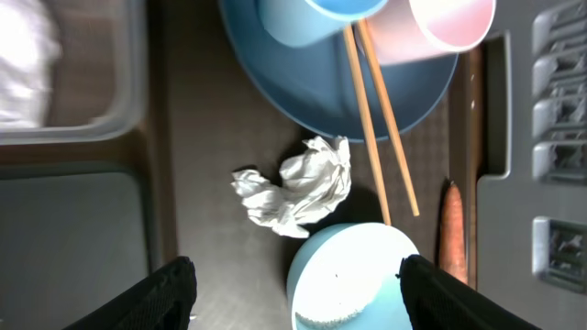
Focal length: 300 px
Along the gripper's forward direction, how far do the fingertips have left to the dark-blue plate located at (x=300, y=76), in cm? roughly 18.5 cm
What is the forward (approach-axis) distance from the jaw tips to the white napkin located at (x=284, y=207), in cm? roughly 10.2 cm
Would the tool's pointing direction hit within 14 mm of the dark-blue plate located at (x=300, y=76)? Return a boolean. false
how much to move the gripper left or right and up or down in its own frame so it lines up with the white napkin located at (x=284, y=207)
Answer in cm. 0.7 cm left / 4.5 cm down
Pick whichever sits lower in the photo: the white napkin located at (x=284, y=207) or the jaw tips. the jaw tips
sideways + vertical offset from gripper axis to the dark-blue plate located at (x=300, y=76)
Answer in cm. 0.4 cm right / 3.0 cm up
